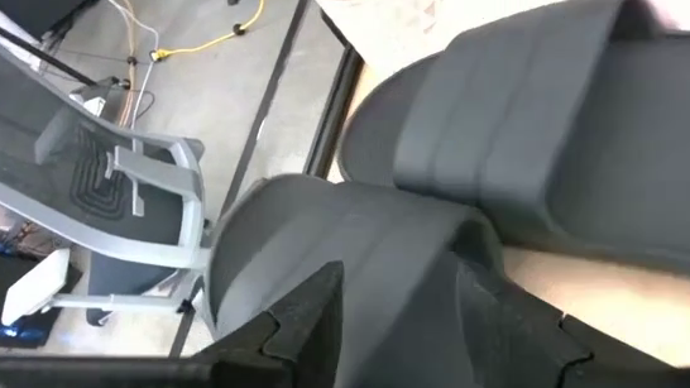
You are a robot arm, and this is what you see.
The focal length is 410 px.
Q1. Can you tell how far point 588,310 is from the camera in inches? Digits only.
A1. 6

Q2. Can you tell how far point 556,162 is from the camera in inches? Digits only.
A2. 4

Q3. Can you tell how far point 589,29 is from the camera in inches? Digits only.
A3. 5

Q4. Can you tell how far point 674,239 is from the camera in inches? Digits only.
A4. 5

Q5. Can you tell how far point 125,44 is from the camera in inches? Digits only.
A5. 134

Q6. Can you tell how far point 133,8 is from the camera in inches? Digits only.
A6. 148

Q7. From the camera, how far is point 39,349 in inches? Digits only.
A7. 90

